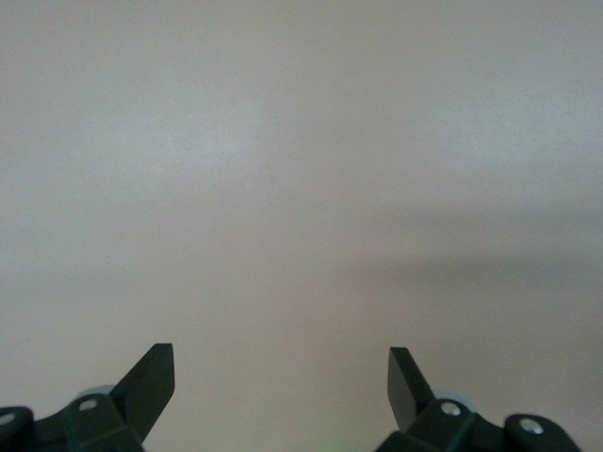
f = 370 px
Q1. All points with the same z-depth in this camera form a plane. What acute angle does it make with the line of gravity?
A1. 82 deg

